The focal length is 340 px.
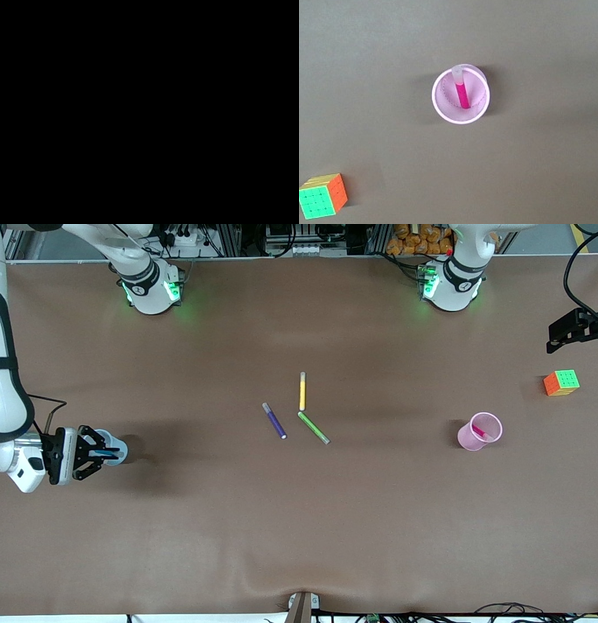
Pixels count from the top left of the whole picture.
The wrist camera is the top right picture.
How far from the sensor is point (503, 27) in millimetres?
594

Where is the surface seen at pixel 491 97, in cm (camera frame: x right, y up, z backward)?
(8.1, 2.6, -62.3)

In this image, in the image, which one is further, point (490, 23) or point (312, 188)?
point (312, 188)

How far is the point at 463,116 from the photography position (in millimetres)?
578

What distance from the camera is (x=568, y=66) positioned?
59.4 centimetres

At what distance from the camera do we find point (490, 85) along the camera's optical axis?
0.62 meters

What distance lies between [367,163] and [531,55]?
376 millimetres

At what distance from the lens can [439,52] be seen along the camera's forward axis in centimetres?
61.7

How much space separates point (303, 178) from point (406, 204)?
21.2 centimetres

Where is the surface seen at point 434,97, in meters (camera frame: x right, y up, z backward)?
(-0.022, 0.023, -0.542)

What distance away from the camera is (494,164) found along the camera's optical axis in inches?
25.61

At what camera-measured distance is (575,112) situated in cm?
61.1

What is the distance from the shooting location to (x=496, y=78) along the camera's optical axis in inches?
24.18

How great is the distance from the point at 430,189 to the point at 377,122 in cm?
16.7

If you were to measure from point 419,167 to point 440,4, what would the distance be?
1.011 feet

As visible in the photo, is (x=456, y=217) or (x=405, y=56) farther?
(x=456, y=217)

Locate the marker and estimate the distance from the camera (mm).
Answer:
(462, 94), 574 mm
